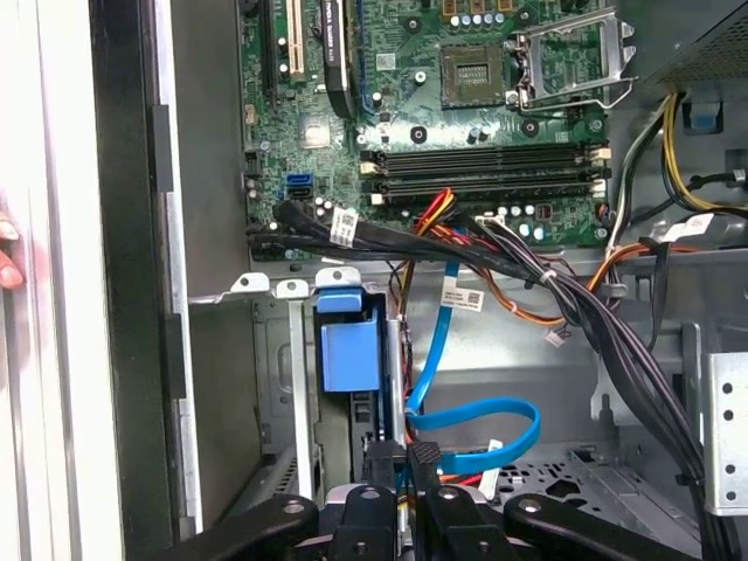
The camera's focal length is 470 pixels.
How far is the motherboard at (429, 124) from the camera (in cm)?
31.5
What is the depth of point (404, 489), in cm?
14.8
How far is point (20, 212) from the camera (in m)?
0.347
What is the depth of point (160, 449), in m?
0.165
